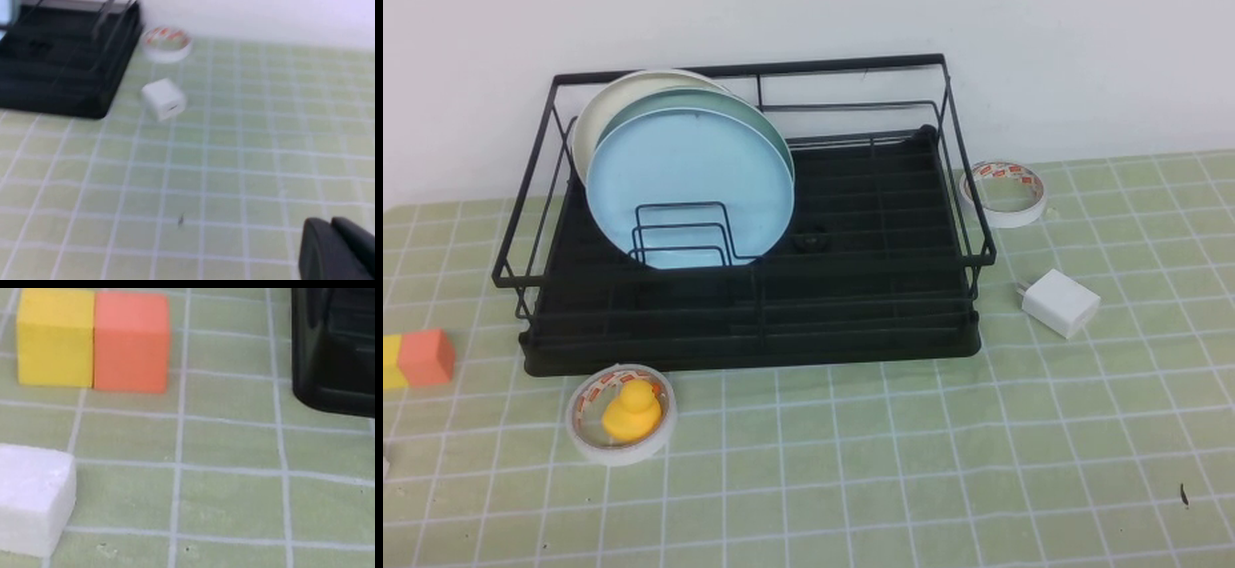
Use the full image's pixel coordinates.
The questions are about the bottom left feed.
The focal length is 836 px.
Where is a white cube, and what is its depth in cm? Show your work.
Pixel: (20, 499)
Edge pixels: (9, 551), (30, 445)
Apparent size = √((30 - 9)² + (551 - 445)²) = 108 px
Real size ≈ 4.3 cm
Distance = focal length × real size / apparent size = 836 × 4.3 / 108 = 33.3 cm
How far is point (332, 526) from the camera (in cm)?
36.1
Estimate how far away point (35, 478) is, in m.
0.325
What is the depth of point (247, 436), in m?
0.403
